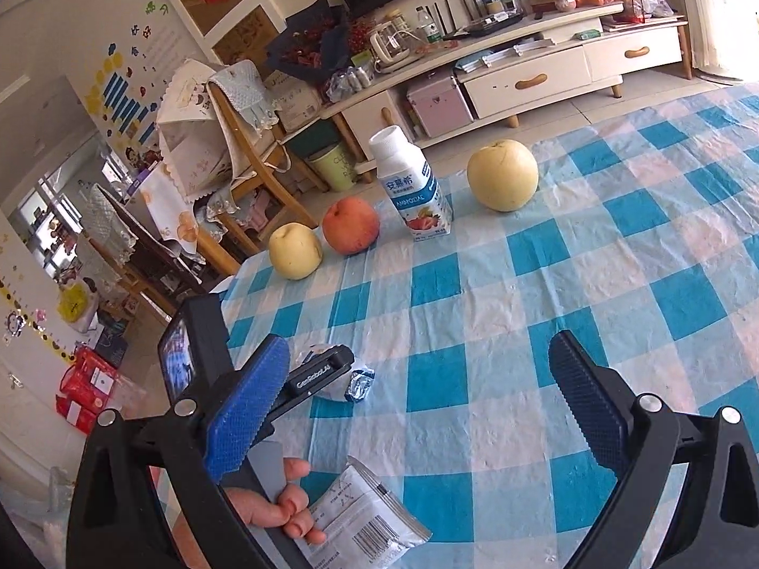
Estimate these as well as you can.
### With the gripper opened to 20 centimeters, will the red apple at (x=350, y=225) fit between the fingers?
Yep.

